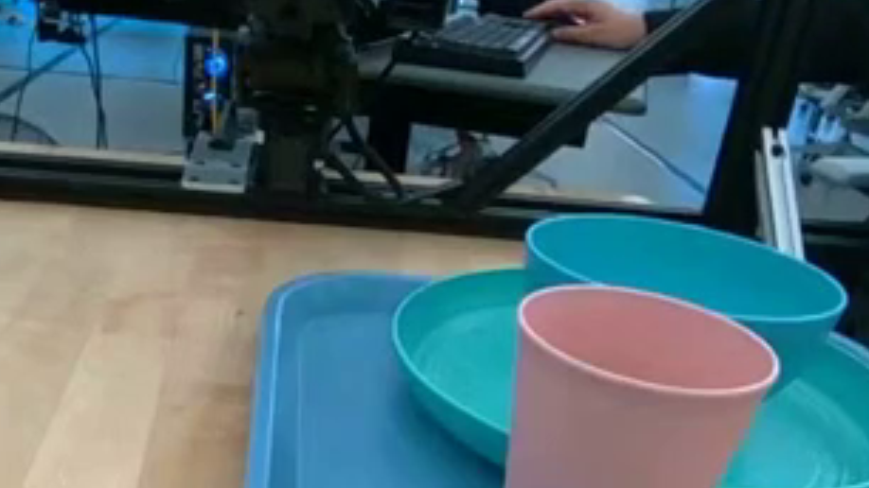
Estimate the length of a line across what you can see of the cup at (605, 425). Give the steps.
Physical size ≈ 7.1 cm
Edges: (517, 377), (714, 484)
Apparent size = √((714 − 517)² + (484 − 377)²) = 224 px
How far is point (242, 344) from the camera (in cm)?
53.9
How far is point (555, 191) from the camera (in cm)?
86.1
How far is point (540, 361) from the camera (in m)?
0.287
